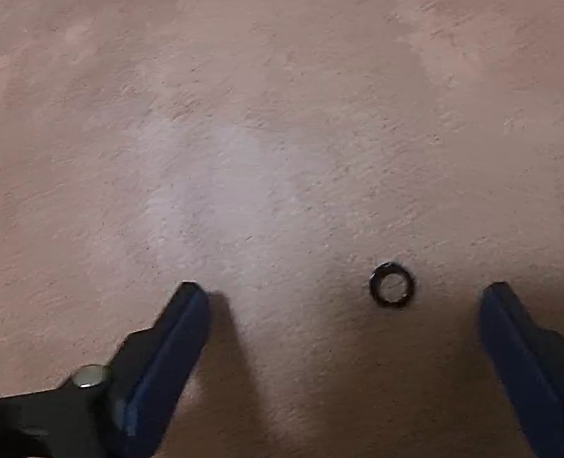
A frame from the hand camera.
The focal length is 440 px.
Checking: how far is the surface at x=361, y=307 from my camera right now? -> approximately 12.4cm
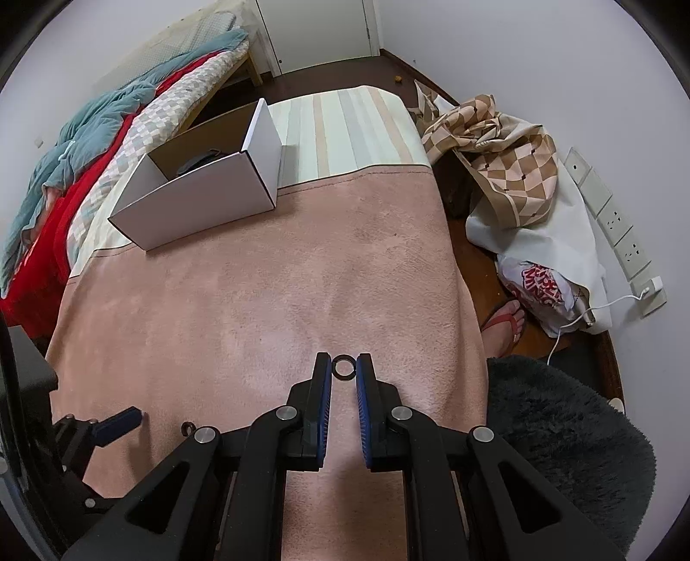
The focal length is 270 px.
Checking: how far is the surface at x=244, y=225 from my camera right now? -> approximately 23.4cm
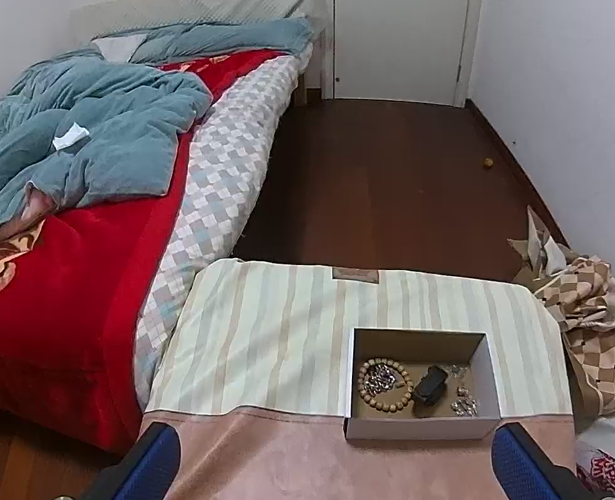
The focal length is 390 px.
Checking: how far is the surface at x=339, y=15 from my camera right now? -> approximately 198.4cm
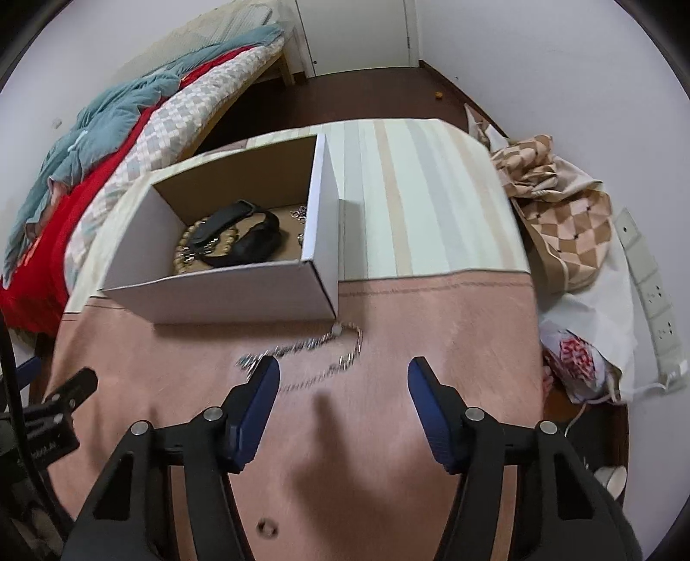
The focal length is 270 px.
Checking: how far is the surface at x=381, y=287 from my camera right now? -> approximately 18.5cm
